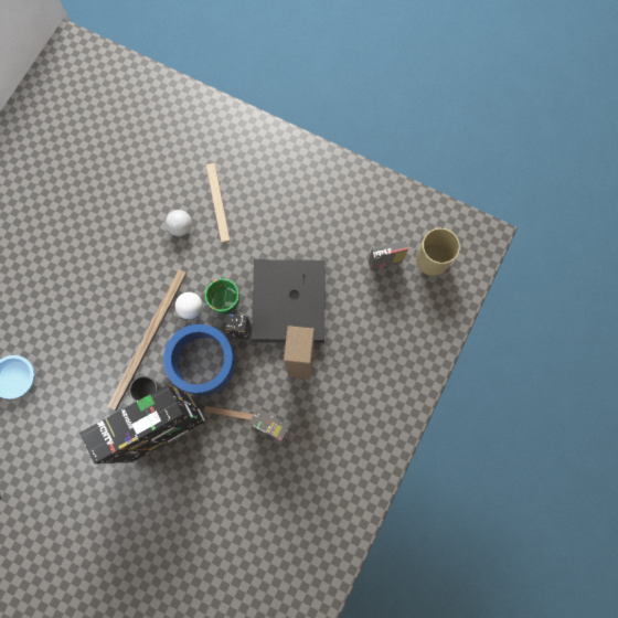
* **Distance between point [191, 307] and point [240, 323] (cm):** 8cm
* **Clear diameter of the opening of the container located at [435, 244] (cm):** 5cm
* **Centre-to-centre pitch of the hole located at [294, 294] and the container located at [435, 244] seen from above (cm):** 22cm
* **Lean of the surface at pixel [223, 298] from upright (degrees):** 90 degrees
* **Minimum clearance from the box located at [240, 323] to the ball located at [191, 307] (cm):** 5cm
